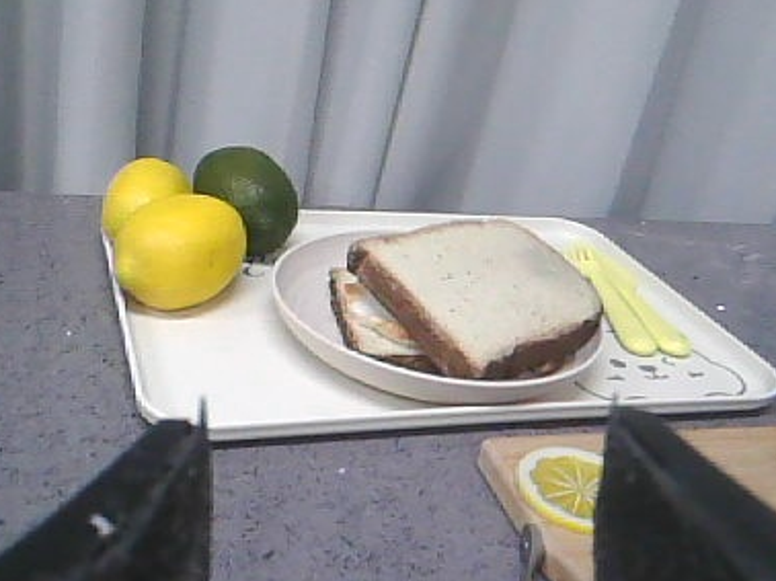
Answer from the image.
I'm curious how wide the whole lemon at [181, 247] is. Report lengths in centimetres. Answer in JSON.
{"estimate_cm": 7.6}
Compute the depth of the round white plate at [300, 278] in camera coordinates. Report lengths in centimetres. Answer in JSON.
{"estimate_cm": 62.1}
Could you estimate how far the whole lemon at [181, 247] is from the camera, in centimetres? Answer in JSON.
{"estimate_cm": 55.4}
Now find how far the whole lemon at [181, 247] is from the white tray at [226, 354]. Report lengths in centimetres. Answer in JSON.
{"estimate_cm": 6.4}
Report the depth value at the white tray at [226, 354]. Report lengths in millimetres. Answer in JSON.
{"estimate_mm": 546}
